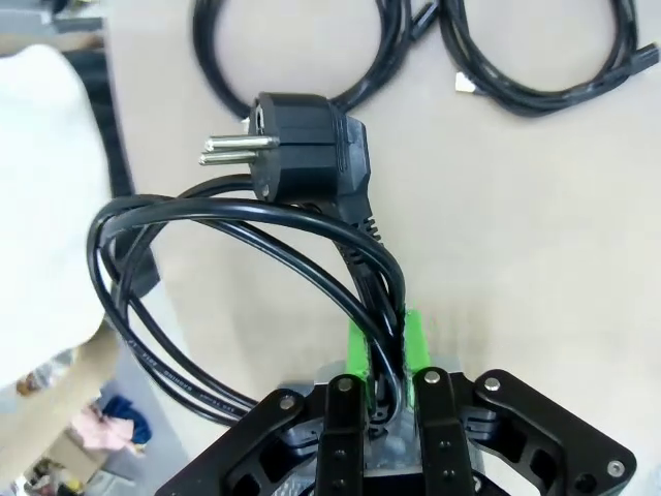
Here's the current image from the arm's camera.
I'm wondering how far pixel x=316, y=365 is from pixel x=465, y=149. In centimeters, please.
approx 23.6 centimeters

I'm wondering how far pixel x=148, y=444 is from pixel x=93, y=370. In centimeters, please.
approx 233.1 centimeters

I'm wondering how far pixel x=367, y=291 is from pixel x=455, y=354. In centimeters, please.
approx 21.8 centimeters

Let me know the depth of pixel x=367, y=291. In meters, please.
Its depth is about 0.134 meters.

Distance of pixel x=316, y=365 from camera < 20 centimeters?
no

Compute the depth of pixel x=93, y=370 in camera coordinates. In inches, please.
Its depth is about 14.1 inches.

